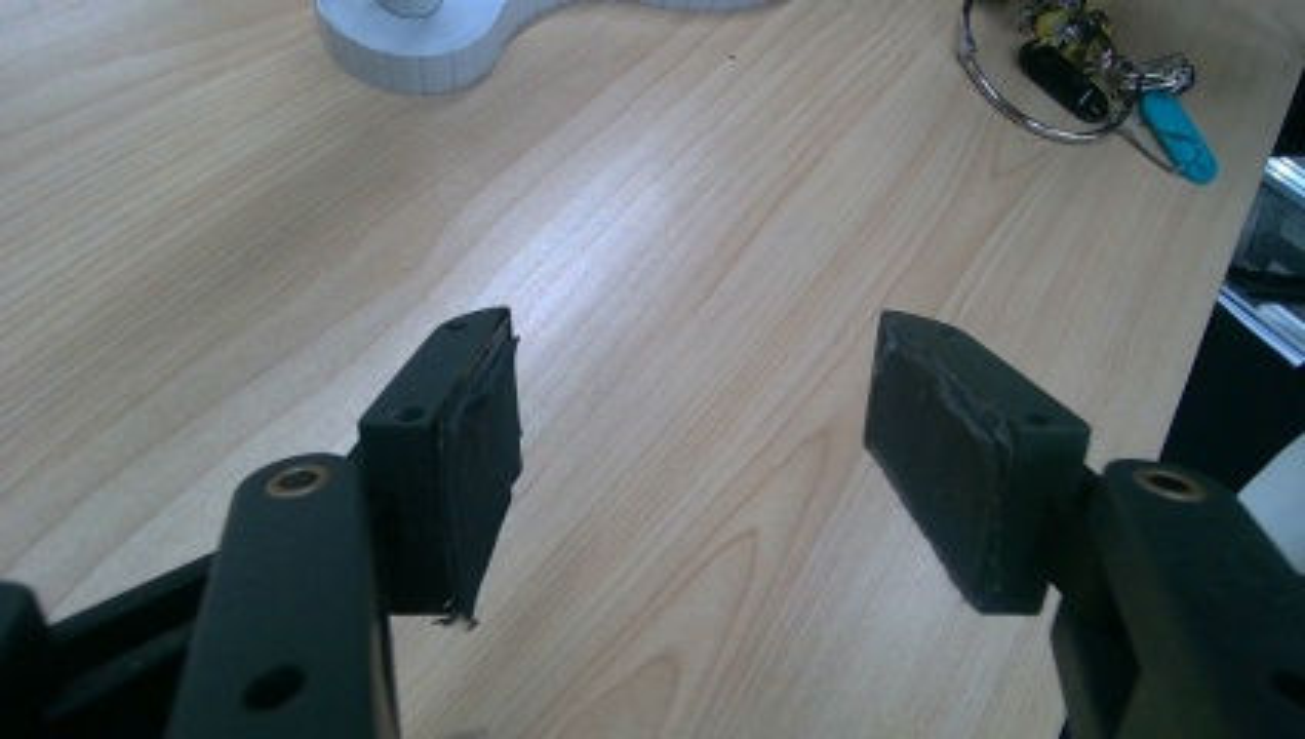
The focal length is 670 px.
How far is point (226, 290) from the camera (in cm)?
17.7
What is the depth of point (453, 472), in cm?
8.0
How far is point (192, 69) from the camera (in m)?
0.20
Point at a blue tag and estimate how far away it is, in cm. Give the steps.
Pixel: (1177, 130)
Edge pixels: (1152, 93), (1206, 180)
Size in the image = √((1206 − 1152)² + (180 − 93)²) = 102 px
Actual size ≈ 4.5 cm
Distance = focal length × actual size ÷ size in the image = 670 × 4.5 ÷ 102 = 29.6 cm
